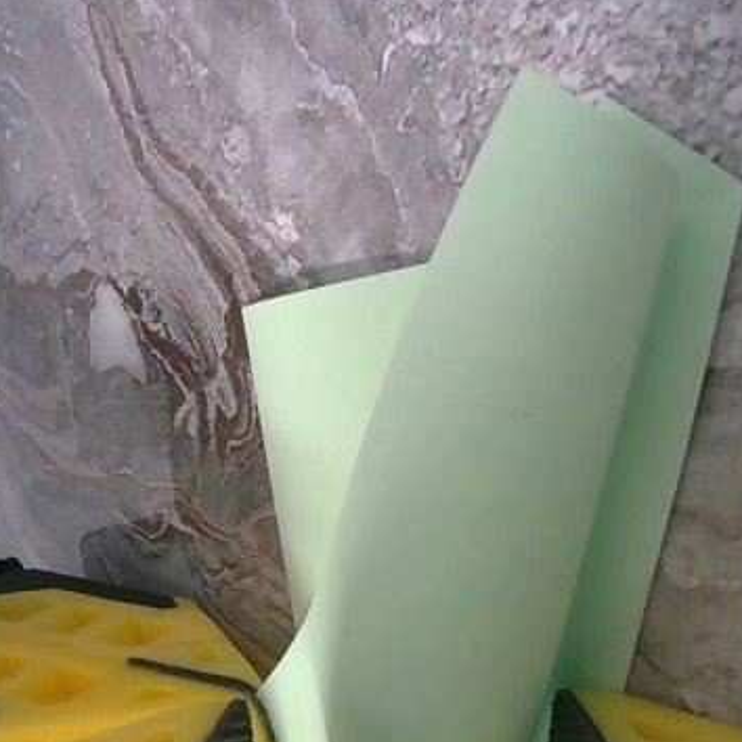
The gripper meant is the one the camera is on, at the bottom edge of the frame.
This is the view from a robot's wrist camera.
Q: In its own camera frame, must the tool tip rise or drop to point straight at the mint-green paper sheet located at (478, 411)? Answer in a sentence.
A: To point straight at the mint-green paper sheet located at (478, 411), the robot's hand shifts in its camera picture up.
